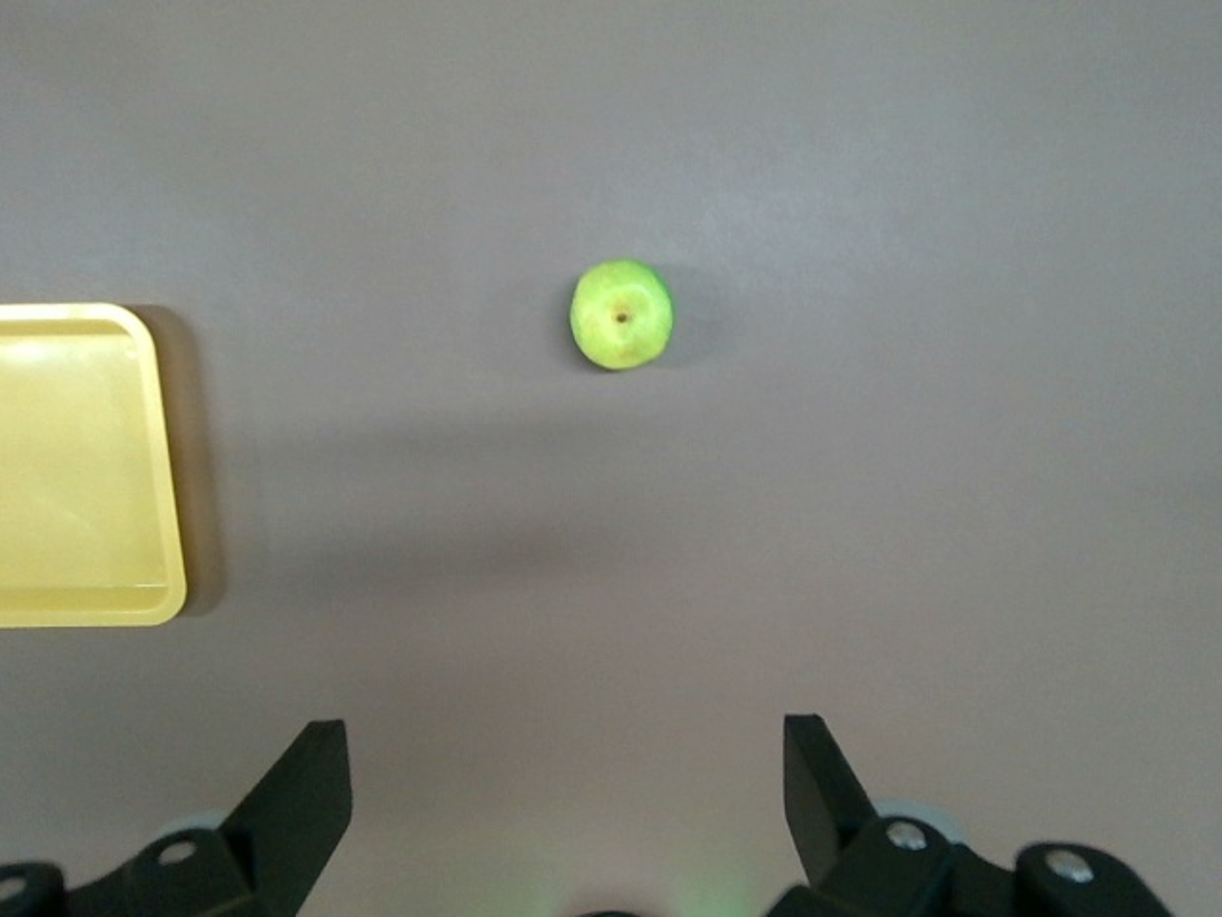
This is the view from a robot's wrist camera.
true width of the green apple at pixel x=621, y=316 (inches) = 2.9
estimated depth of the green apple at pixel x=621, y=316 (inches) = 20.3
